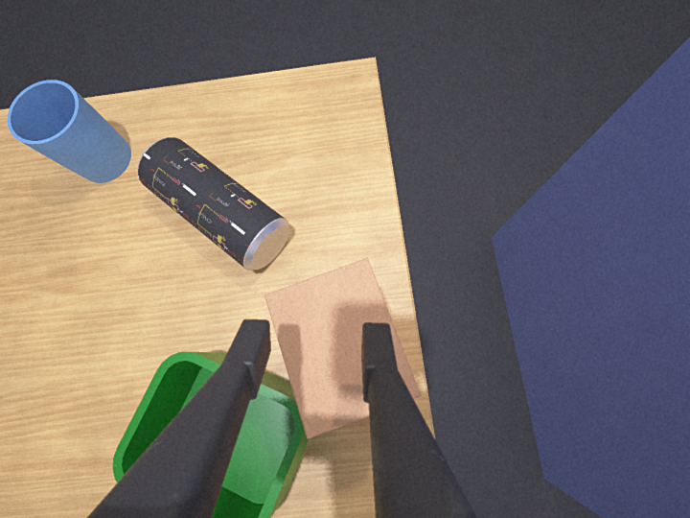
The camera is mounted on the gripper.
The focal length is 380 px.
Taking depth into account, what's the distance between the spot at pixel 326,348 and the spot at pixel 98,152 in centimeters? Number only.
29.3
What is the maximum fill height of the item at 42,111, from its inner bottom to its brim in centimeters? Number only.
6.9
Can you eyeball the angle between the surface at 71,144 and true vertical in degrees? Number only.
2
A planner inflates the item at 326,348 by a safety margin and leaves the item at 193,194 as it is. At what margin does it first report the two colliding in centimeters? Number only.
5.7
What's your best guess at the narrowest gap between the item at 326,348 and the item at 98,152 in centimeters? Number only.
23.3
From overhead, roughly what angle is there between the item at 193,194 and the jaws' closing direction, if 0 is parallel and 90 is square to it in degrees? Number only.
37
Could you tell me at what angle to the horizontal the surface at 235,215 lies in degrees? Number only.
2
